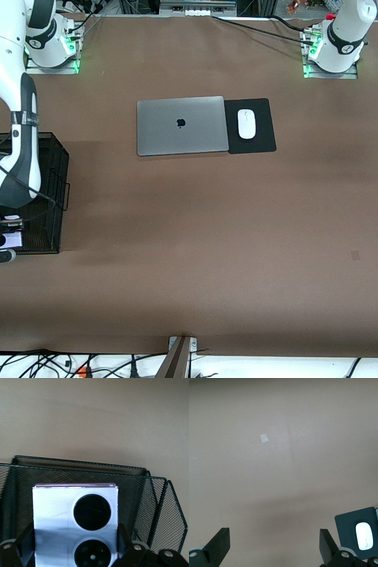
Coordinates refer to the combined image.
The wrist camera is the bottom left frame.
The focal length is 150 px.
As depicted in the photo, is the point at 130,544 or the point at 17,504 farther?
the point at 17,504

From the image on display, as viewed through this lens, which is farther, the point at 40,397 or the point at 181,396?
the point at 181,396

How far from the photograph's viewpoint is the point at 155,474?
1.020ft

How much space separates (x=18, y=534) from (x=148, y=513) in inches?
9.67

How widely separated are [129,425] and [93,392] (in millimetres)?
83

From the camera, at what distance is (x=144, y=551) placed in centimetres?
10.6

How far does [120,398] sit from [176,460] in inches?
6.54

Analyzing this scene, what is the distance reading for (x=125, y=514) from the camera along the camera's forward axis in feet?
1.044

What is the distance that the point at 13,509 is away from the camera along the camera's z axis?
263 millimetres

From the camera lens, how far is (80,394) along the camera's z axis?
24.5 centimetres

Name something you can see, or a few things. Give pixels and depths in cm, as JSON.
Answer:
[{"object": "lilac-white phone", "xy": [75, 529], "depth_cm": 13.4}]

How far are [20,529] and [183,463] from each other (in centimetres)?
34.7

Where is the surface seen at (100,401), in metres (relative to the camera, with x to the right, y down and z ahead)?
(0.009, -0.119, 0.254)

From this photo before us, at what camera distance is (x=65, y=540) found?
13.3cm

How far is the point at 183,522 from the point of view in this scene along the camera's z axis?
0.652 ft

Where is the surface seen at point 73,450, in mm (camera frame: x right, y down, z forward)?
(-37, -38, 265)

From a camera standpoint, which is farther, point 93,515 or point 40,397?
point 40,397

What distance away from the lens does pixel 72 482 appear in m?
0.277
